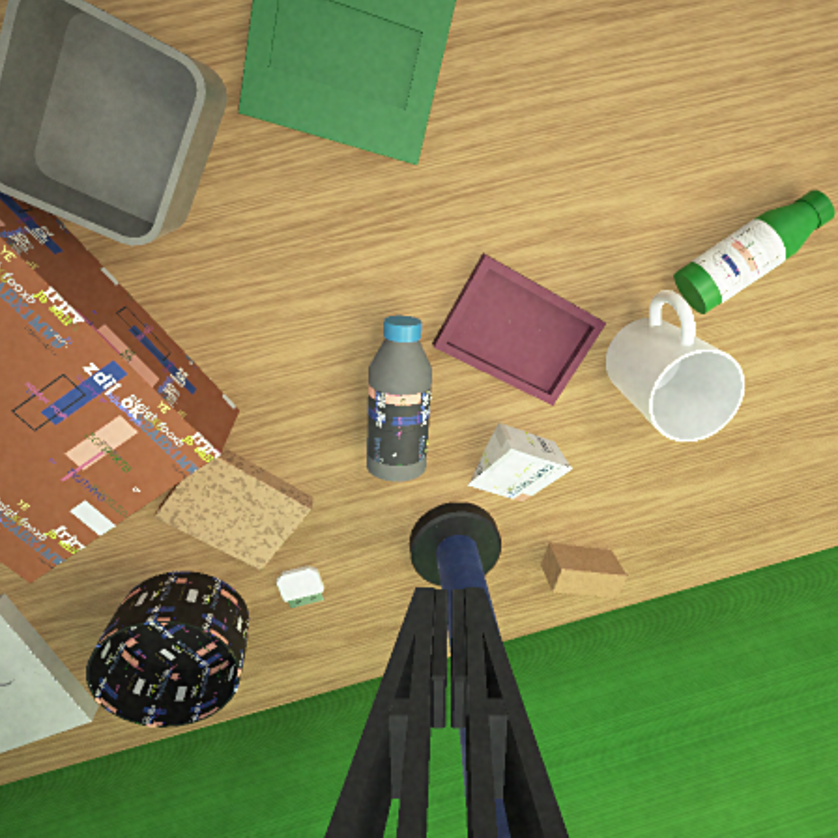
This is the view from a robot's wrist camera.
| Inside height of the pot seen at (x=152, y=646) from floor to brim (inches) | 2.3 inches |
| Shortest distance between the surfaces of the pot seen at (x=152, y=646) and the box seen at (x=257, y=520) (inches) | 1.7 inches |
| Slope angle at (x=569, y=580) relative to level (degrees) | 2 degrees |
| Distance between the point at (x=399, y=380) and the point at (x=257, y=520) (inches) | 7.5 inches |
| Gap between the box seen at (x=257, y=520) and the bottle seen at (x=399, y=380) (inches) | 2.6 inches |
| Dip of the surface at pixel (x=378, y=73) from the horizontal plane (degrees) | 0 degrees |
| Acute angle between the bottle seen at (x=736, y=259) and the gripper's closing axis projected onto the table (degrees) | 35 degrees |
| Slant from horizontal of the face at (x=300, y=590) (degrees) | 4 degrees |
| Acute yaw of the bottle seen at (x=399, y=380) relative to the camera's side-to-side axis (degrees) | 87 degrees |
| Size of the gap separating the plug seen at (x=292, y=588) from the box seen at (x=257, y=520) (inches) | 0.9 inches |
